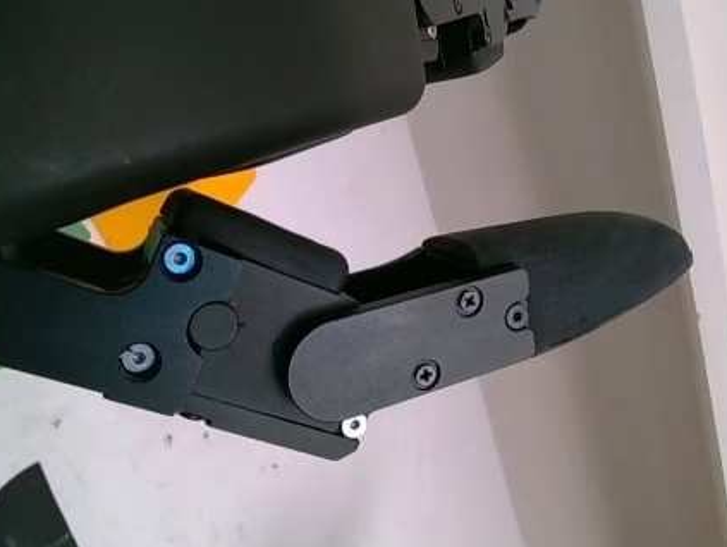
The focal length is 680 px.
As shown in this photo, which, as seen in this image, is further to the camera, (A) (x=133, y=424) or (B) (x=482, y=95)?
(B) (x=482, y=95)

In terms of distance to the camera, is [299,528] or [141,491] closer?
[141,491]

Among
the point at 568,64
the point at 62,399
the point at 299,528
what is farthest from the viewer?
the point at 568,64

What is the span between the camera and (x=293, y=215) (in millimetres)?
388

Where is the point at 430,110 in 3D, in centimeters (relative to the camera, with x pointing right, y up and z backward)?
(5.7, 13.9, -57.2)

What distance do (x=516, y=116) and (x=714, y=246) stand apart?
0.18m

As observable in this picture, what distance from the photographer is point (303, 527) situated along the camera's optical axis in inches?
12.65

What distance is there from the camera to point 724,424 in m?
0.54

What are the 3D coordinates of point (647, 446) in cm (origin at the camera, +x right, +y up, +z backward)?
(25.2, -15.3, -60.1)

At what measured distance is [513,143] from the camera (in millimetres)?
560

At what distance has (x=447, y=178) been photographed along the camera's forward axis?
58.6cm

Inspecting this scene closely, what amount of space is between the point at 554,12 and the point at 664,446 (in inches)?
15.05

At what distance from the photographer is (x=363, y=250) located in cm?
46.6

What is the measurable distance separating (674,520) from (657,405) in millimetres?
117

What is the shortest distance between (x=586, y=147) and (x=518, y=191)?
0.217 ft

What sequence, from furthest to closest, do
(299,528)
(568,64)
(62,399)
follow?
(568,64) > (299,528) > (62,399)

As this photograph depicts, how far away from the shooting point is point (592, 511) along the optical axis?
636 mm

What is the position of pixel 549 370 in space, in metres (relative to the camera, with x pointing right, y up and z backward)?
(0.167, -0.087, -0.607)

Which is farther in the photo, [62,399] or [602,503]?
[602,503]

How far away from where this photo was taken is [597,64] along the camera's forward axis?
518 mm

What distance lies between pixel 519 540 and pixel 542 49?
18.13 inches

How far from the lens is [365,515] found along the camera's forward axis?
1.243 feet

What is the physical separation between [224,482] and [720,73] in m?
0.46
